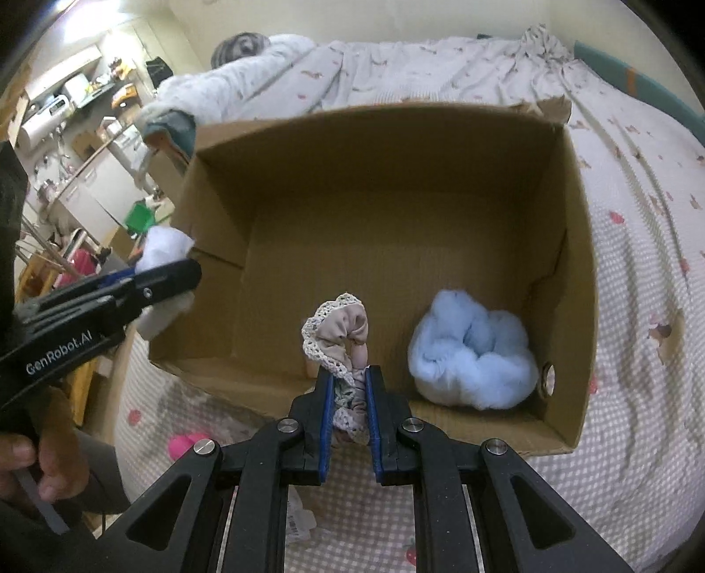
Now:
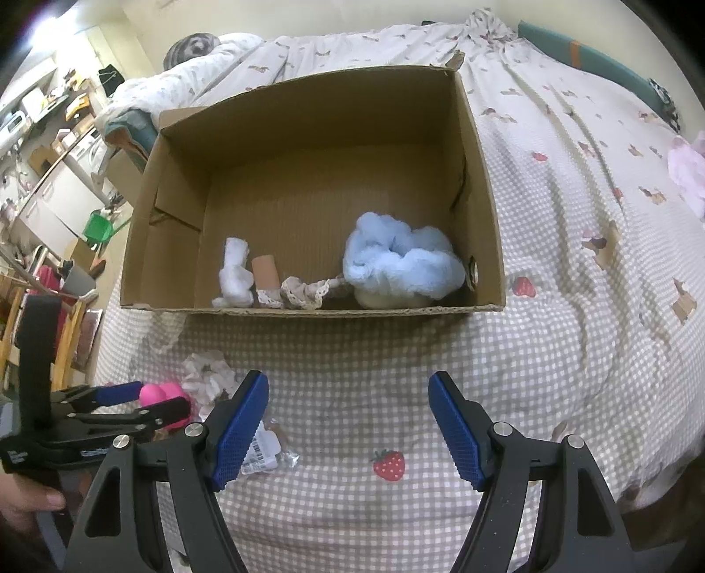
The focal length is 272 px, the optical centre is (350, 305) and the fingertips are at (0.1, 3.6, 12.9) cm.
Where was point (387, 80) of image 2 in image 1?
[479, 125]
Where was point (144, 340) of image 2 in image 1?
[176, 384]
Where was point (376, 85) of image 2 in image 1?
[464, 128]
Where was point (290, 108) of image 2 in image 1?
[357, 141]
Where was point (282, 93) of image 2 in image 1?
[350, 122]
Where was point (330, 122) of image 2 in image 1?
[403, 163]
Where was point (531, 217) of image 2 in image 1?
[605, 296]
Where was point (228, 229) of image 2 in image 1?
[276, 271]
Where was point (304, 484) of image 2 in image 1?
[335, 558]
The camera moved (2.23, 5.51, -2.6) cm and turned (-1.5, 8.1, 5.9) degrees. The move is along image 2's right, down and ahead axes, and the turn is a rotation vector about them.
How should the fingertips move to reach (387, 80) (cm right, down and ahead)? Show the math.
Match in image 1: (479, 125)
Lens distortion: too large to triangulate
Depth ≈ 15.7 cm
Right of the camera ≈ 3.0 cm
Down from the camera ≈ -17.7 cm
From the fingertips = (right, down, depth) - fingertips = (3.0, -17.7, 15.7) - (0.1, 3.6, 12.9) = (2.9, -21.3, 2.8) cm
Between the fingers? no
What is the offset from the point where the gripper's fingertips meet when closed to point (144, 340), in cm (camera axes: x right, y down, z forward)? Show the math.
Match in image 1: (176, 384)
Lens distortion: too large to triangulate
Depth ≈ 22.6 cm
Right of the camera ≈ -21.8 cm
Down from the camera ≈ 3.7 cm
From the fingertips = (right, down, depth) - fingertips = (-21.8, 3.7, 22.6) - (0.1, 3.6, 12.9) = (-21.9, 0.1, 9.7) cm
Between the fingers? no
